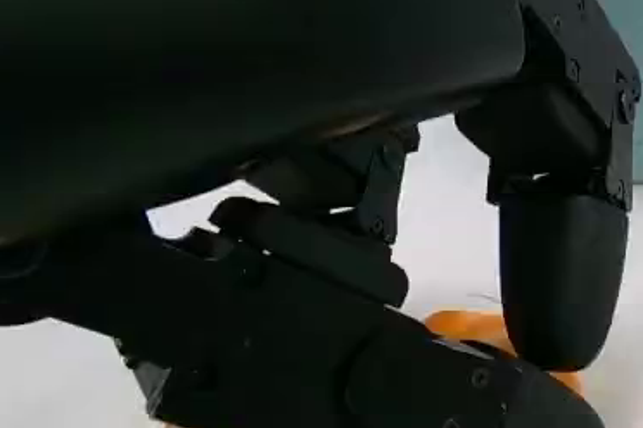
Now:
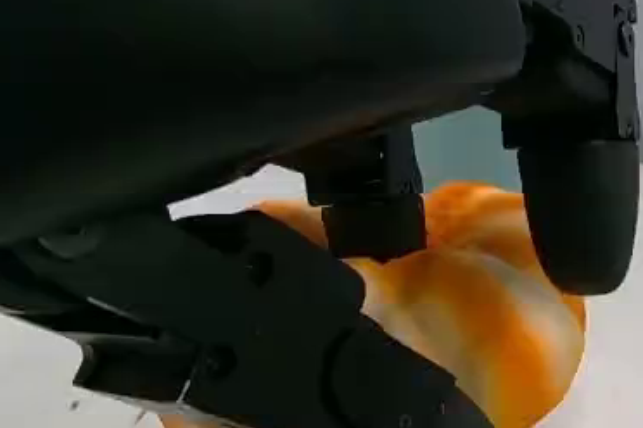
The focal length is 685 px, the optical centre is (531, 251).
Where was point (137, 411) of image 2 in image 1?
hidden
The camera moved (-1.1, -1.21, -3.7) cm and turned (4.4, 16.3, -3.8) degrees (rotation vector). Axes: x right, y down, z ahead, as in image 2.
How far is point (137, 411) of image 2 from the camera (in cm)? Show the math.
Same point in image 1: hidden, so can't triangulate
Depth ≈ 22.3 cm
